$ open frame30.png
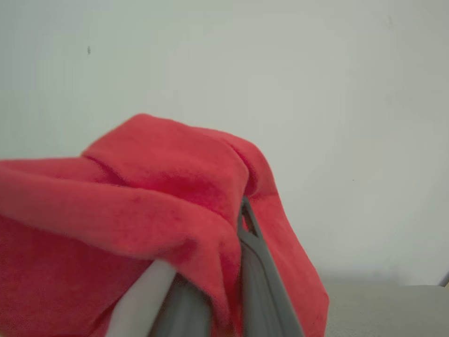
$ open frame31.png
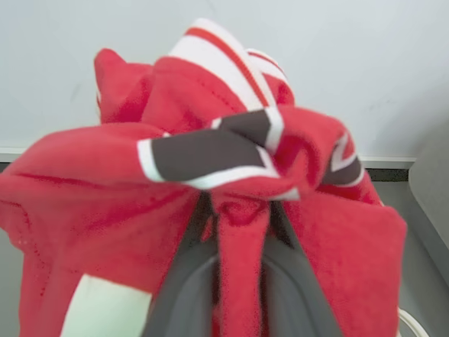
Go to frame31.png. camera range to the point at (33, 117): 648 millimeters
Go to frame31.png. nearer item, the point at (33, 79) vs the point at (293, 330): the point at (293, 330)
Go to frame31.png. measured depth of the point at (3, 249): 609 millimeters
